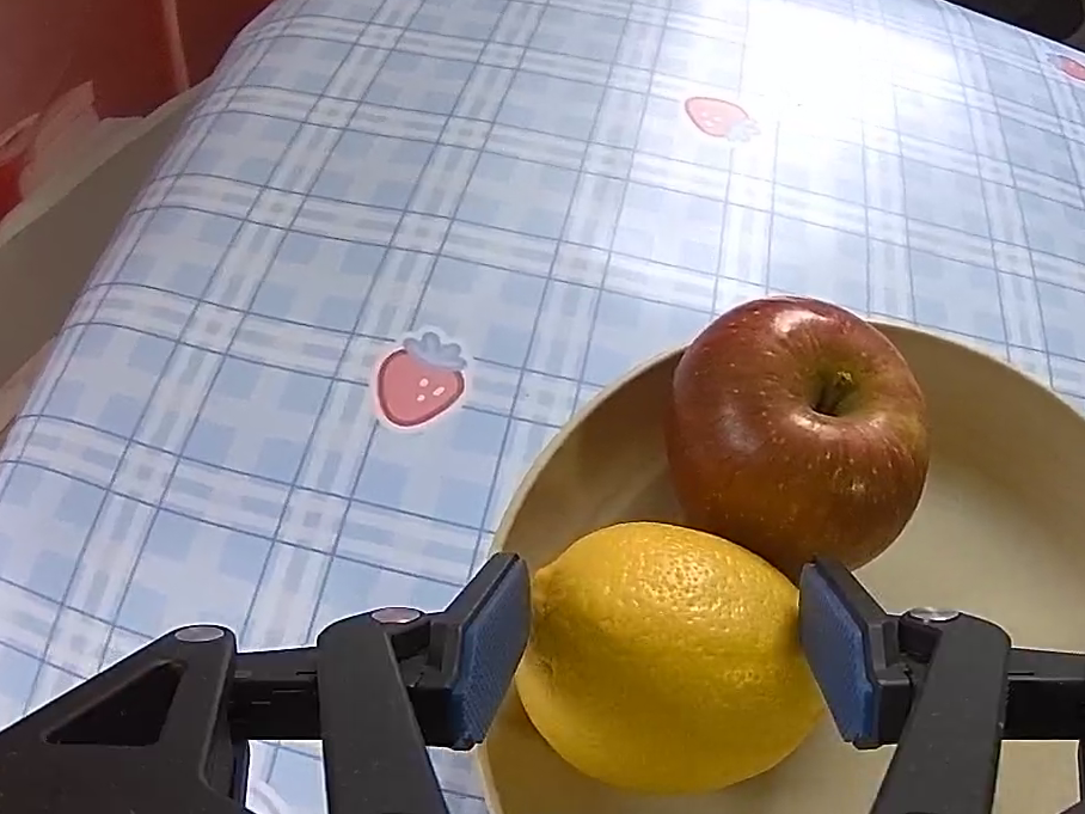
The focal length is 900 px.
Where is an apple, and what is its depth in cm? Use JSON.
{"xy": [797, 428], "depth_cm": 18.2}
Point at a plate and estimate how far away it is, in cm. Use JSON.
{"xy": [1072, 500], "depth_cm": 23.6}
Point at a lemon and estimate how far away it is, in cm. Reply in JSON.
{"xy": [672, 655], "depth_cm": 14.2}
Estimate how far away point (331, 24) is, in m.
0.33
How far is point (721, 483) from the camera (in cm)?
18.4
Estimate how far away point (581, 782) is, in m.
0.17
